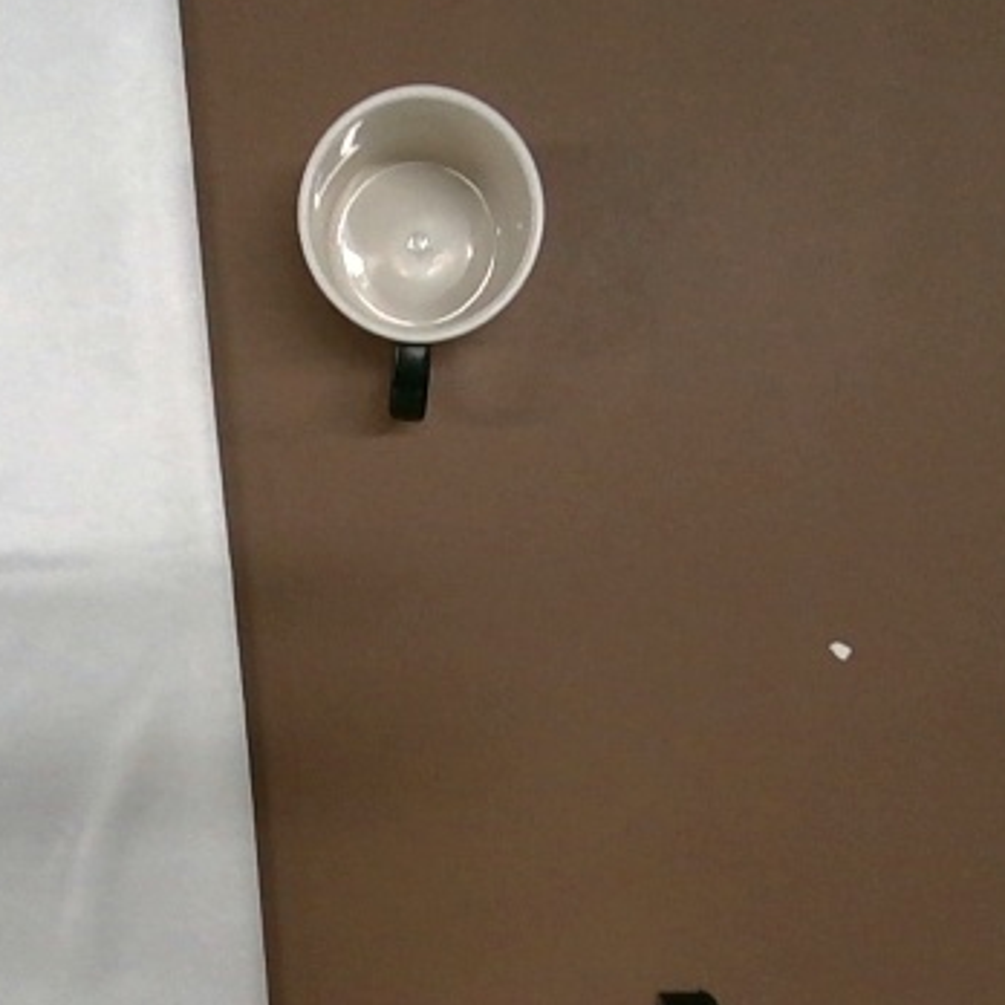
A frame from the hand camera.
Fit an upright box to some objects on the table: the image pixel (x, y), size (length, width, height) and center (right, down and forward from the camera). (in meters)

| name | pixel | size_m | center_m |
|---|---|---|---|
| black and white mug | [420, 209] | [0.117, 0.104, 0.040] | [-0.032, -0.115, 0.502] |

